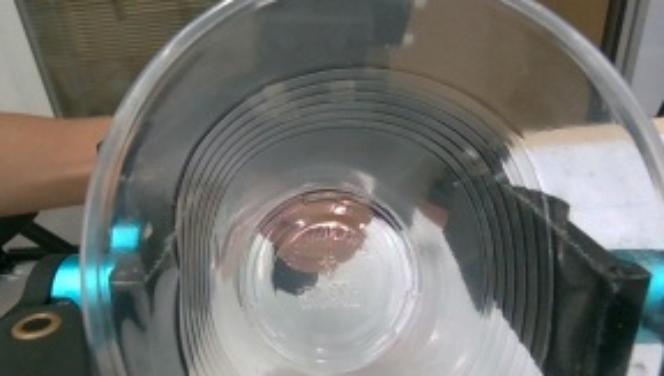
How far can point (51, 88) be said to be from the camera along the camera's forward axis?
1881mm

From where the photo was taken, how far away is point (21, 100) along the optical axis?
1828 millimetres

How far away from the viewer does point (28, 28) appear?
5.778ft

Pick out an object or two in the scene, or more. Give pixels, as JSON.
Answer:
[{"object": "clear plastic cup", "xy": [388, 236]}]

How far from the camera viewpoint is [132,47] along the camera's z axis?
1.86m

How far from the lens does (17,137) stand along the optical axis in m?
0.35

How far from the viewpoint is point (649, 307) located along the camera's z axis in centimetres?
6.8

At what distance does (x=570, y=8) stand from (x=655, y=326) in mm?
2010

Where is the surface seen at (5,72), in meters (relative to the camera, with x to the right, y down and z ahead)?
(-1.205, -0.427, 1.770)

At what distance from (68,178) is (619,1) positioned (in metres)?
2.04

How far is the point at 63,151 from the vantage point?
355 millimetres

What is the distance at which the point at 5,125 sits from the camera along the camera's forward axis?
1.179ft

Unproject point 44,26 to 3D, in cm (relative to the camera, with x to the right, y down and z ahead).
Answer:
(-104.9, -59.0, 176.5)
